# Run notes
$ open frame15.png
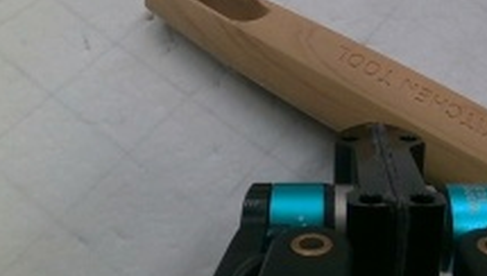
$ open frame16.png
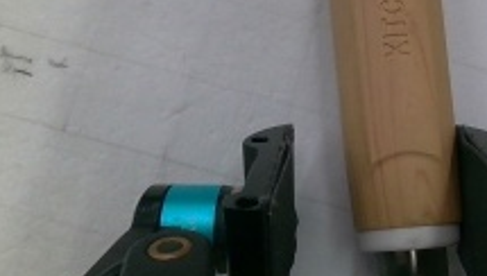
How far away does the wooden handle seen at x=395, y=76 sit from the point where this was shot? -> 9.4 centimetres
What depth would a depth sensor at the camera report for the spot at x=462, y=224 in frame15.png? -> 7.0 centimetres
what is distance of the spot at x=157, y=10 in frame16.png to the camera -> 12.0 centimetres
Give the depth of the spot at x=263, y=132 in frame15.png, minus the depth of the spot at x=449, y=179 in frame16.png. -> 3.5 centimetres
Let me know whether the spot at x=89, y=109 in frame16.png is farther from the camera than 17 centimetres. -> no
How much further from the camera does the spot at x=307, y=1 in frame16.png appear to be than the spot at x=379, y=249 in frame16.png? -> 3.1 centimetres
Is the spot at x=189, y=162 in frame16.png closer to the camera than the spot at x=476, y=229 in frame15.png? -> no
